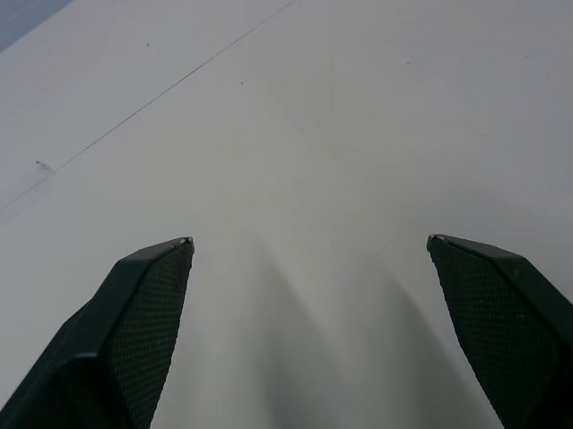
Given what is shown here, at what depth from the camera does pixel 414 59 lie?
179mm

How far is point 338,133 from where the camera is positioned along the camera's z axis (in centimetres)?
17.1

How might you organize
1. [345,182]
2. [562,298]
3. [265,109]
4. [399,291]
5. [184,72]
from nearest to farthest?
[562,298], [399,291], [345,182], [265,109], [184,72]

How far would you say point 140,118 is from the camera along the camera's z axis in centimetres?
24.8

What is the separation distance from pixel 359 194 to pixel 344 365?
6.8cm

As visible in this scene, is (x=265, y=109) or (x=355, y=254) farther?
(x=265, y=109)

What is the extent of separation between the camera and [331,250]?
140mm

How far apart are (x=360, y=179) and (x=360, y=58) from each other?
0.085m

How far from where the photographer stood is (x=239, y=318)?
13.7cm

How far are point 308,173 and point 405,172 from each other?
0.144 feet

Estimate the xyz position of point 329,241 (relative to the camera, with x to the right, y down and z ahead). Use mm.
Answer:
(17, 11, 142)

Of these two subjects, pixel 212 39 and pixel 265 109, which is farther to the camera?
pixel 212 39

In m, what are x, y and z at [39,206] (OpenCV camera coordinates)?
(-0.164, -0.005, 0.231)

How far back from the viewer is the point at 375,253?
0.429ft

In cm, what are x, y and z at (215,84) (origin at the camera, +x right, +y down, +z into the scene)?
(-4.8, -8.8, 23.8)

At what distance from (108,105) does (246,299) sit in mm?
224

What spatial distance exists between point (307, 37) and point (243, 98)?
0.061 metres

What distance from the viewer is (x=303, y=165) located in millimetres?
169

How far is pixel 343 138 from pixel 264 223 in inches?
2.21

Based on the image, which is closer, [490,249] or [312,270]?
[490,249]

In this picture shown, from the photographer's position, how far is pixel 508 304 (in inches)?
2.67

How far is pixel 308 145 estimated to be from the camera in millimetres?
175

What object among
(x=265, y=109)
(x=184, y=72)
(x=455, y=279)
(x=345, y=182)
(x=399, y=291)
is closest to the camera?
(x=455, y=279)
